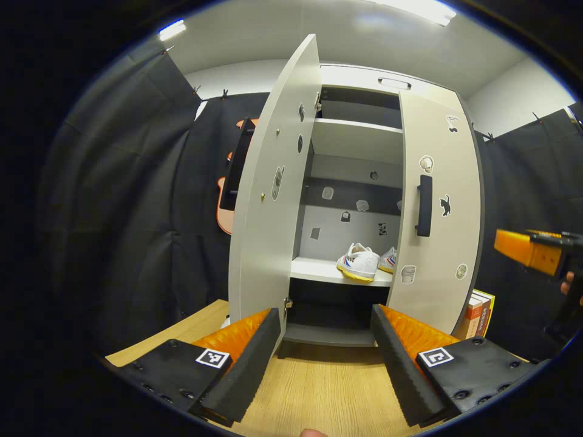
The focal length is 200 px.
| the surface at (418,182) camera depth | 35.9 cm |
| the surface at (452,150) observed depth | 33.8 cm |
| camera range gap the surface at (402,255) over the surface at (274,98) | 16.0 cm |
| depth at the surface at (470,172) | 32.7 cm |
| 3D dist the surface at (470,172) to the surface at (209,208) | 111.1 cm |
